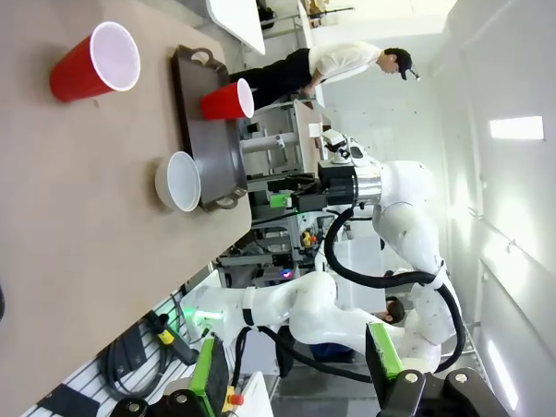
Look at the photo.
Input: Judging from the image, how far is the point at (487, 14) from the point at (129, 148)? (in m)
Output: 3.394 m.
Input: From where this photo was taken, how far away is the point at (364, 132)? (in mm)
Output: 4338 mm.
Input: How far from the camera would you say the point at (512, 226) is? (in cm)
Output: 258.0 cm.
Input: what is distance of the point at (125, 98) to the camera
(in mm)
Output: 574 mm.
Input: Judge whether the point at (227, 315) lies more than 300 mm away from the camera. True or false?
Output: True.
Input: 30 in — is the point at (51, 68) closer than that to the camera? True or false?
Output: True.
